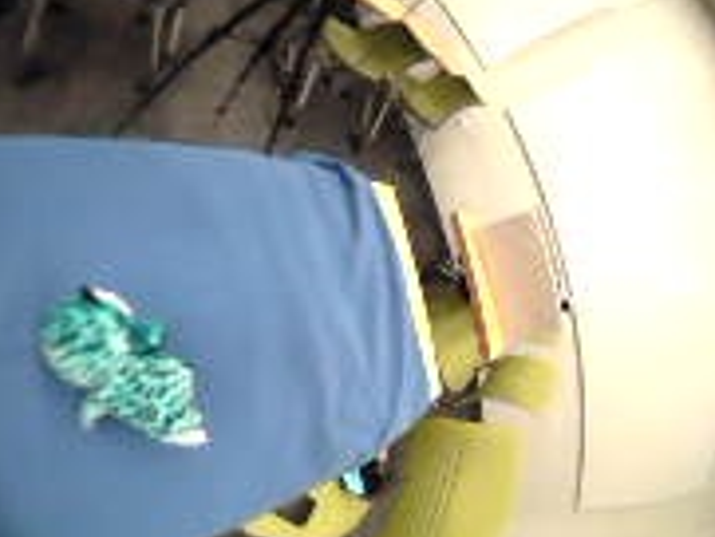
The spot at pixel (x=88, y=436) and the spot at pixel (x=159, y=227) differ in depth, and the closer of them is the spot at pixel (x=88, y=436).
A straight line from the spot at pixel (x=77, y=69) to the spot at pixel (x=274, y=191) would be 129 cm long.
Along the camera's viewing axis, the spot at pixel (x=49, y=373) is 16 cm out.
